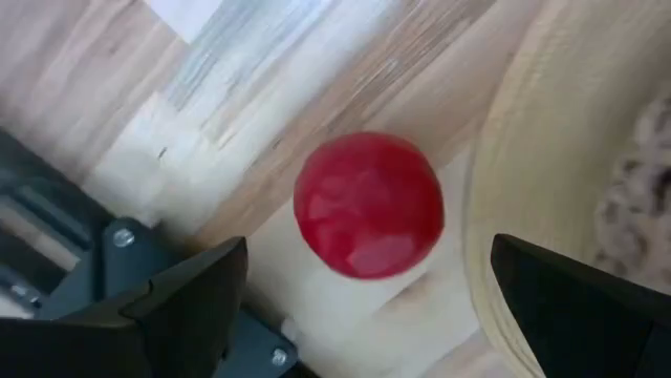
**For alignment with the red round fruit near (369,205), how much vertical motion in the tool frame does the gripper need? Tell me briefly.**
That's 0.4cm up, gripper frame.

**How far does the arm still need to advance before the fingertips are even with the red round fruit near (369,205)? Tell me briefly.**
Still 3.0cm.

